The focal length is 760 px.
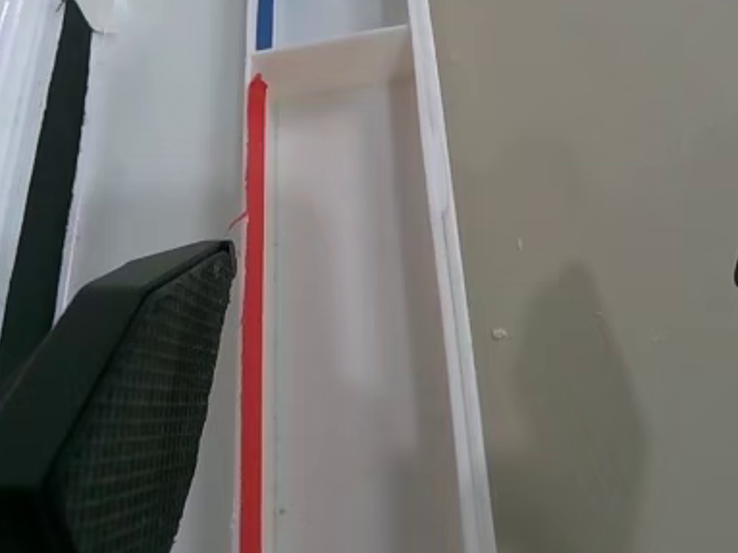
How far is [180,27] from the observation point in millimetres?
193

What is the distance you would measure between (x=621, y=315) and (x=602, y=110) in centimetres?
4.5

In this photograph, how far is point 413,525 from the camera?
0.423 feet

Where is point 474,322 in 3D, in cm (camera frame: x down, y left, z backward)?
(0.8, -1.9, -13.9)

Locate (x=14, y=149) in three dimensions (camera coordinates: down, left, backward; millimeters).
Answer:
(-29, 80, -178)

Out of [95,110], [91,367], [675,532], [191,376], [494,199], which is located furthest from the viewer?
[95,110]

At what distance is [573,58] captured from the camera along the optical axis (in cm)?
15.7

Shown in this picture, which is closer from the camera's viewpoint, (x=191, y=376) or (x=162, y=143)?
(x=191, y=376)

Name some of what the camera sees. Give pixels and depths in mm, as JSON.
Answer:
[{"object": "tray", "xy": [342, 338], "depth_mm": 146}]

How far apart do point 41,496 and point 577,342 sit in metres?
0.094

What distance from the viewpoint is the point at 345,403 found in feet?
0.462

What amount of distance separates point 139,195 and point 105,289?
97mm

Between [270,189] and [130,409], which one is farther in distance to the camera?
[270,189]

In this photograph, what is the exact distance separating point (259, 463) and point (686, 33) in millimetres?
121

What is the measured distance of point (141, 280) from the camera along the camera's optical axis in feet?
0.266

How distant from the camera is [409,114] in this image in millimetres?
163

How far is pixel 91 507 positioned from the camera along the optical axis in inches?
2.58

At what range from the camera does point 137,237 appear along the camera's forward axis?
0.544 feet
